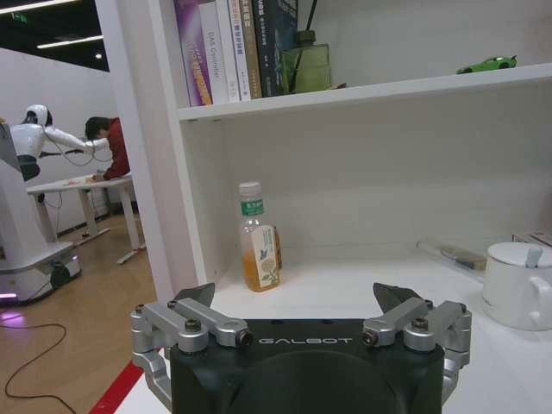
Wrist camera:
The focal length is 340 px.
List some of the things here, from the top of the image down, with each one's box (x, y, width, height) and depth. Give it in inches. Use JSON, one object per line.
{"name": "book", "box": [174, 0, 38, 106], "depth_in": 22.7}
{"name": "book", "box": [254, 0, 44, 97], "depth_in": 23.5}
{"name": "book", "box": [198, 0, 31, 104], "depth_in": 22.6}
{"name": "book", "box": [240, 0, 22, 99], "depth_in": 22.3}
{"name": "book", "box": [228, 0, 23, 101], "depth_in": 22.4}
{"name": "book", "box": [216, 0, 24, 103], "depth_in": 22.6}
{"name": "green glass bottle", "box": [281, 30, 50, 64], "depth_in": 24.5}
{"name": "green toy car", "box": [456, 55, 61, 19], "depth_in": 20.7}
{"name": "white humanoid robot", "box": [11, 104, 98, 77], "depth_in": 102.7}
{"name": "white desk", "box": [27, 174, 119, 90], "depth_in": 121.8}
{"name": "orange juice bottle", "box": [239, 182, 42, 110], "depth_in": 24.4}
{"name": "white mug", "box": [481, 242, 71, 88], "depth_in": 17.5}
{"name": "white desk", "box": [116, 244, 436, 170], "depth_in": 15.3}

